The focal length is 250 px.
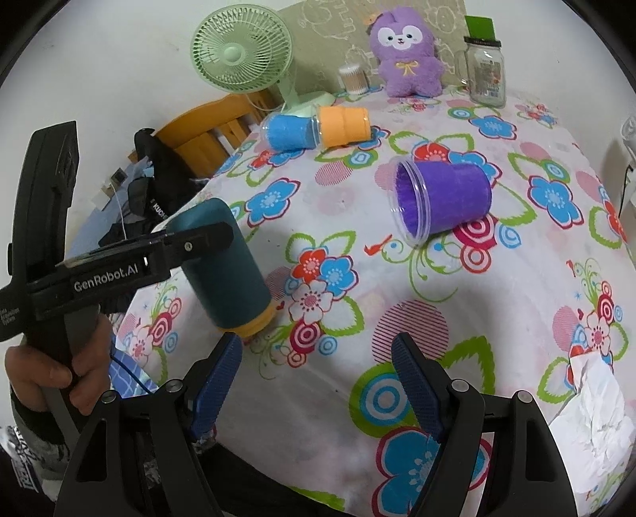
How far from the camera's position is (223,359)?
92 mm

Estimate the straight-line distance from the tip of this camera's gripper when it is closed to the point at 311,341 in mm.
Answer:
72

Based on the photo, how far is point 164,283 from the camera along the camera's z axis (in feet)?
1.080

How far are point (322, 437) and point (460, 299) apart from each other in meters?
0.149

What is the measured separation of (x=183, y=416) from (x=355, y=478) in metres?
0.136

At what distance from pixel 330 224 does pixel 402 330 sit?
0.454 ft

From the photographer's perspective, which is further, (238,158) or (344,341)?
(238,158)

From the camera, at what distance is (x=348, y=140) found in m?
0.319

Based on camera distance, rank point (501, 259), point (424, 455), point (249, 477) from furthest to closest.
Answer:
point (501, 259), point (249, 477), point (424, 455)

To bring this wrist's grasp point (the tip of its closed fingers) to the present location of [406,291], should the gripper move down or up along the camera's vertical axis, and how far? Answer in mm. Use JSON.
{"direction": "up", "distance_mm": 20}

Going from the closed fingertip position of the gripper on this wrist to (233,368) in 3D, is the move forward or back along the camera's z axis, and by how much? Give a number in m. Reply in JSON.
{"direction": "back", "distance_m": 0.028}

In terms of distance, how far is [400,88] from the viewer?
1.219 ft

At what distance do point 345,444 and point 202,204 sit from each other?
20.1 centimetres

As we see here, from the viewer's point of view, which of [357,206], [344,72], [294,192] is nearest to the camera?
[357,206]

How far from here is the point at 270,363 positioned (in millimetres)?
199

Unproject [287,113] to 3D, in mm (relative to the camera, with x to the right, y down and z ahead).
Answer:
(-66, -360, 473)

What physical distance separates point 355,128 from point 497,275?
0.263 meters

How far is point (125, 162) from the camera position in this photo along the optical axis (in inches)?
38.07

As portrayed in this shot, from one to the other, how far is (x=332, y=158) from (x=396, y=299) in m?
0.238

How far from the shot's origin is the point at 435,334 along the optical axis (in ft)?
0.535

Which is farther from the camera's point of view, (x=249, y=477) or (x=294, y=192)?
(x=294, y=192)

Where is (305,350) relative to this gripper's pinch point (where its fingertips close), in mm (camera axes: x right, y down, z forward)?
(-10, 28, 66)

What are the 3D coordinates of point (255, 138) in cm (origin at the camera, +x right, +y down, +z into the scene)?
(-14.4, -31.4, 50.3)

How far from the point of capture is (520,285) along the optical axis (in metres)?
0.150

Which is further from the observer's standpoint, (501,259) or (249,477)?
(501,259)

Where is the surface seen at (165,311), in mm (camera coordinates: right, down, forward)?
(-211, 56, 291)

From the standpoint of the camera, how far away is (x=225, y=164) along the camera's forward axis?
18.89 inches
